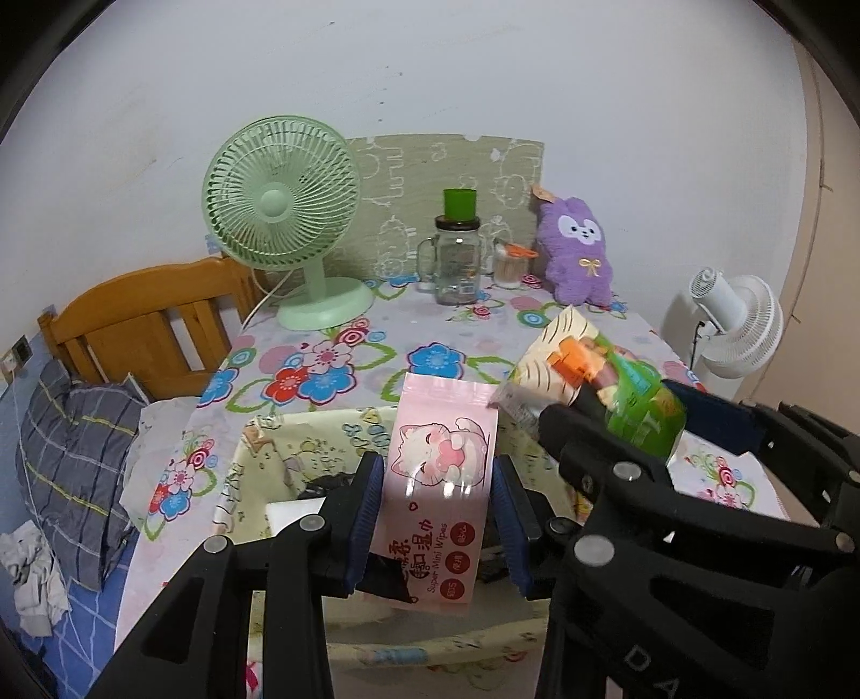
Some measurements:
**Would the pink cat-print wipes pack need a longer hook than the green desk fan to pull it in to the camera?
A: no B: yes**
A

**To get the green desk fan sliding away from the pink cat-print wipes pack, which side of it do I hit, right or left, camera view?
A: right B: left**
A

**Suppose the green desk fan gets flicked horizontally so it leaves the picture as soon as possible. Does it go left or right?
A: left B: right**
A

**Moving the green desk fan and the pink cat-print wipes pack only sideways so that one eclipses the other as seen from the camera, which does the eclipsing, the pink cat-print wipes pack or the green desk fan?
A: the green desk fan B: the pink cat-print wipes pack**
B

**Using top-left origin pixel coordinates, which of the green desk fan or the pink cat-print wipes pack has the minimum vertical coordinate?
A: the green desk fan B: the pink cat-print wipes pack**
A

